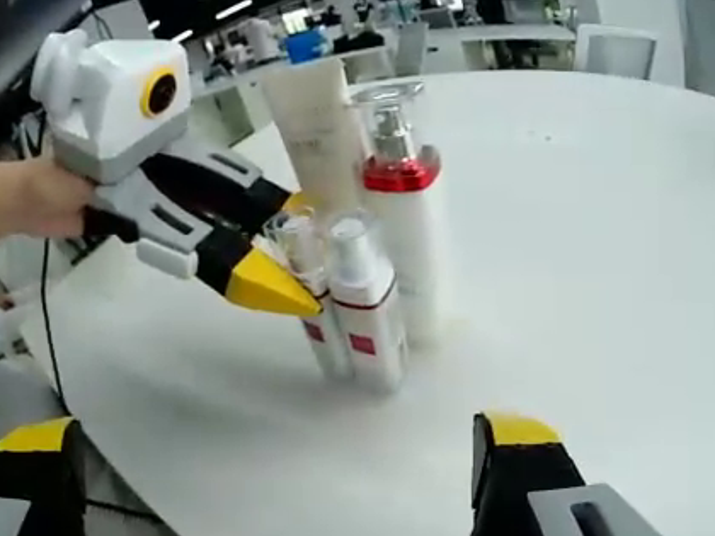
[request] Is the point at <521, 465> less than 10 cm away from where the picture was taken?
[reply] yes
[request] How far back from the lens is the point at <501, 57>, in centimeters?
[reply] 249.4
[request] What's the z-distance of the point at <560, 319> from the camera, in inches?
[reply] 9.3
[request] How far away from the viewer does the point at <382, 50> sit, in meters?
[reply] 2.222
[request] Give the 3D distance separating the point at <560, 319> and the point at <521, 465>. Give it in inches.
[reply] 7.8
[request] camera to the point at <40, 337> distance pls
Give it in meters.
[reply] 0.362
